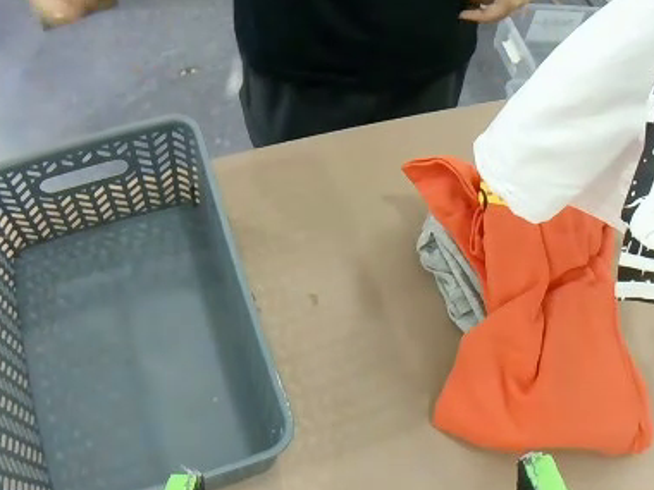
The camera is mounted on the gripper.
- How far off is the spot at [37, 226] from whoever took this picture?
- ~568 millimetres.
- Determine whether the spot at [622, 67] is positioned farther from the camera than the spot at [40, 382].
- No.
- From the camera, how far is the light grey garment located at [446, 265]?
- ~578 millimetres.
- The spot at [116, 432] is how far from the camera?
- ~511 millimetres.
- Is the spot at [436, 98] in front of the spot at [489, 61], as seen from the camera?
- Yes.
- How far would I have to move to get from the spot at [408, 11] to the light grey garment located at [446, 265] in a straight line?
- ~355 millimetres.
